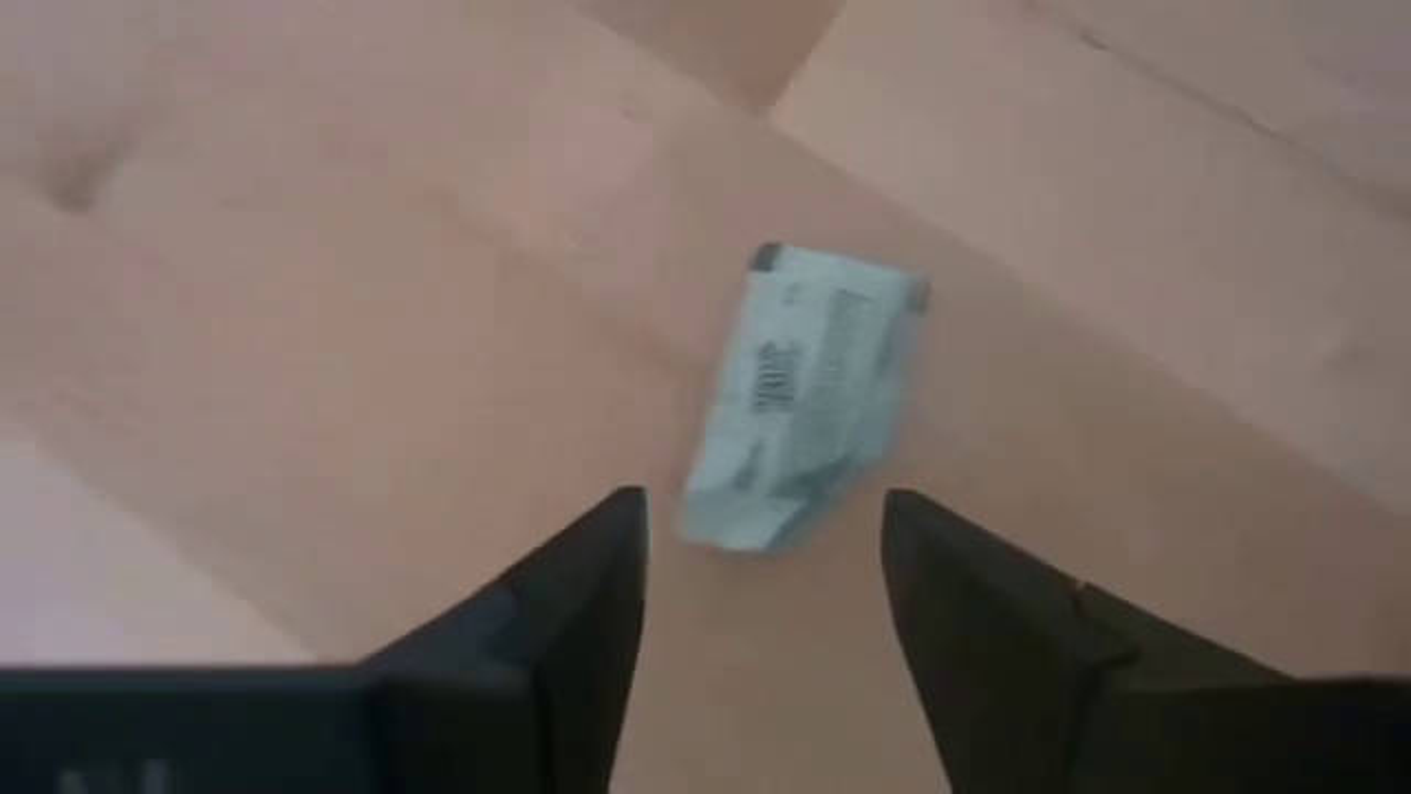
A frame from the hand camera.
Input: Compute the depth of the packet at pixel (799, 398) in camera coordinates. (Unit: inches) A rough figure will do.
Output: 5
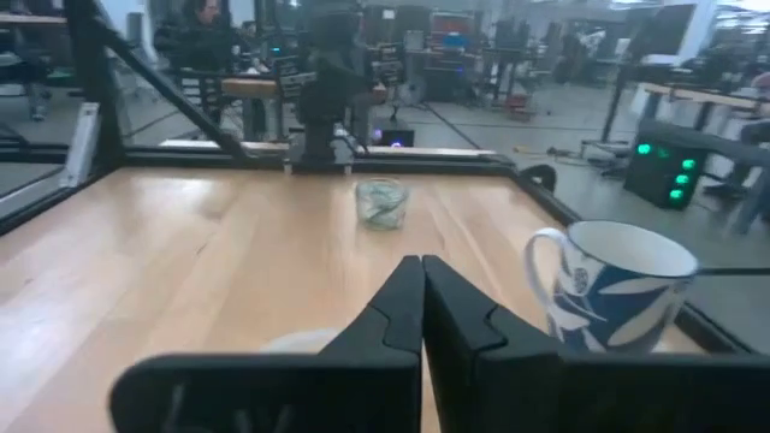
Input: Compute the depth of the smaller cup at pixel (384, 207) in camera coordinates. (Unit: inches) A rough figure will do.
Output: 20
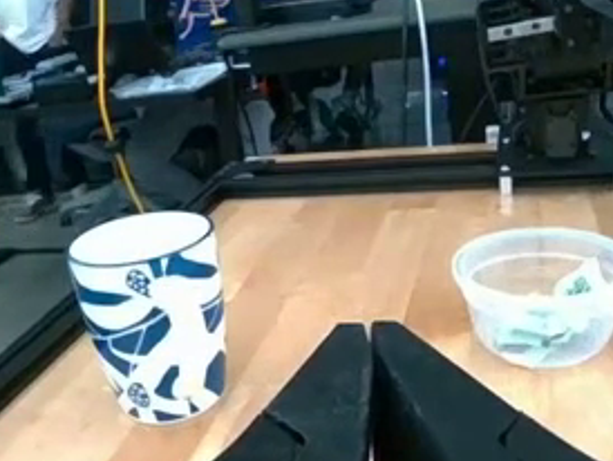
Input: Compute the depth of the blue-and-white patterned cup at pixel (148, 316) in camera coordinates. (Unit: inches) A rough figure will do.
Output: 15
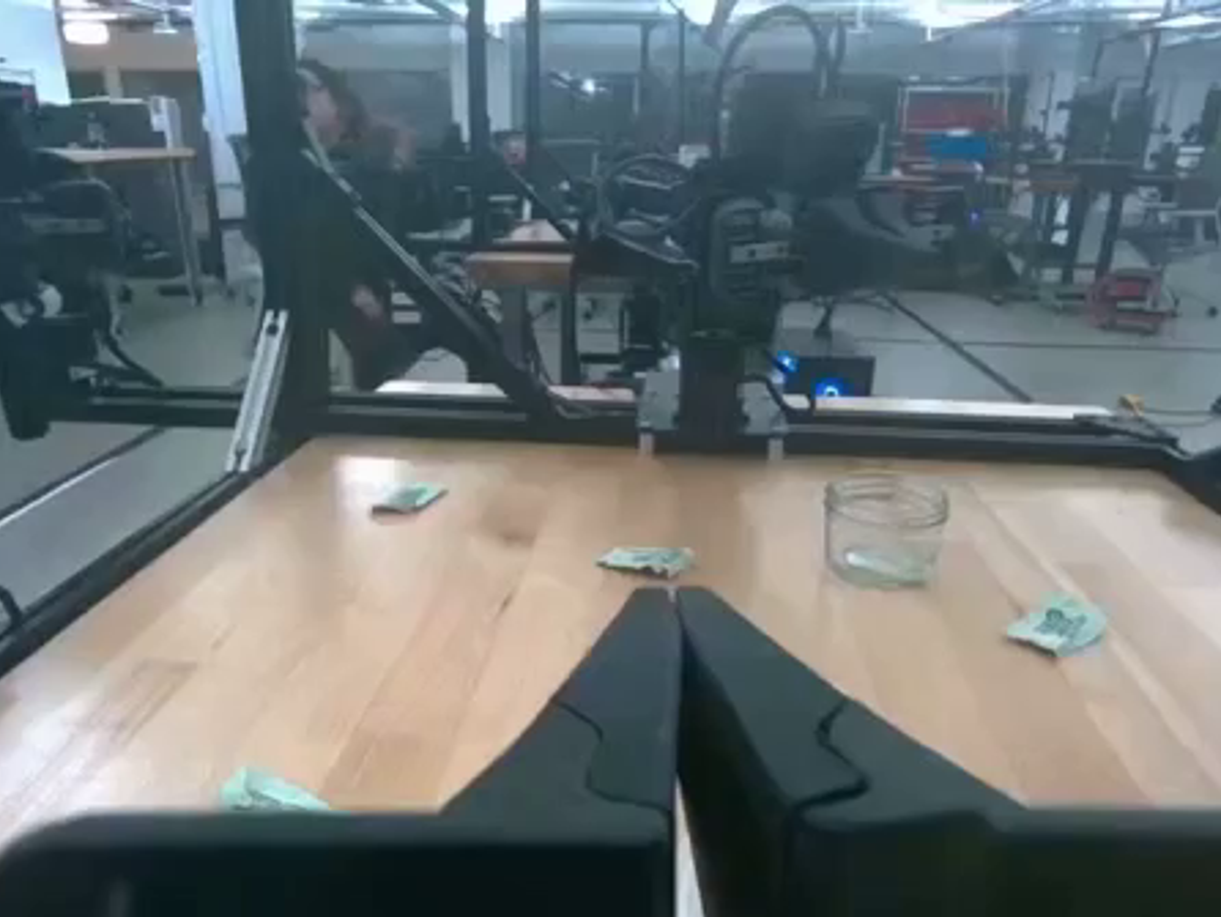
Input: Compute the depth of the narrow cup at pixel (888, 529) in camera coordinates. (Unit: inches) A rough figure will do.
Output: 20
